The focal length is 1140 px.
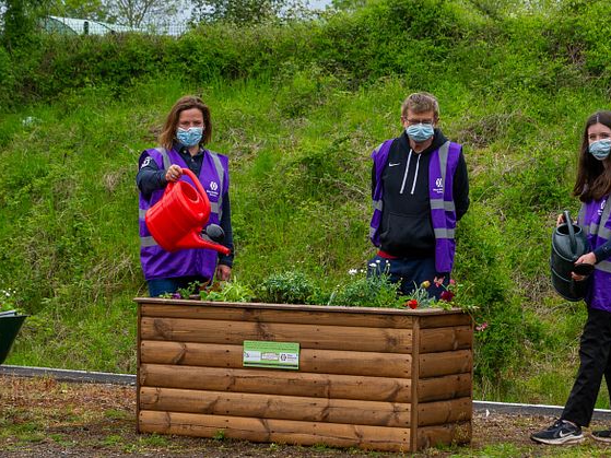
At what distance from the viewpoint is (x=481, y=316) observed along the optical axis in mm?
10070

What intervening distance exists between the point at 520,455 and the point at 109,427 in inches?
106

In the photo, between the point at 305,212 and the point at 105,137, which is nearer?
the point at 305,212

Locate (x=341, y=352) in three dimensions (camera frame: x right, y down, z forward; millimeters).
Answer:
(212, 726, 6707)

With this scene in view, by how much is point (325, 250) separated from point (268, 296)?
539 centimetres

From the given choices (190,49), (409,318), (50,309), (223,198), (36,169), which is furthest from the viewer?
(190,49)

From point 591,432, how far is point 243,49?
1160 centimetres

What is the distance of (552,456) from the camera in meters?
6.49

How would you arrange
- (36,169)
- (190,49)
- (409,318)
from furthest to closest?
(190,49) > (36,169) > (409,318)

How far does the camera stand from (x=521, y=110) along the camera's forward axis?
14309 millimetres

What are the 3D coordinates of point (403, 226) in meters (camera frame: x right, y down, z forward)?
(0.63, -0.01, 7.34)

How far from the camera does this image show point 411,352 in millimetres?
6518

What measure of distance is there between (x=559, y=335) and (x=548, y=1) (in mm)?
7459

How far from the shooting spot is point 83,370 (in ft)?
36.7

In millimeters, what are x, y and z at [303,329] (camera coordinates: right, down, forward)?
(-13, 599, 6789)

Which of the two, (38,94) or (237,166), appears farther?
(38,94)

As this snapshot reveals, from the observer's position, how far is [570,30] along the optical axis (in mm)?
15561

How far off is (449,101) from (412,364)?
9088 mm

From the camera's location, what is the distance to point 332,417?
6709mm

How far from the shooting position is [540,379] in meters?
9.88

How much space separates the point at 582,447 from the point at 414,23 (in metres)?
10.6

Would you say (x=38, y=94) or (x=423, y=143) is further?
(x=38, y=94)

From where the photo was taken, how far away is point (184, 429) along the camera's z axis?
7.07 meters
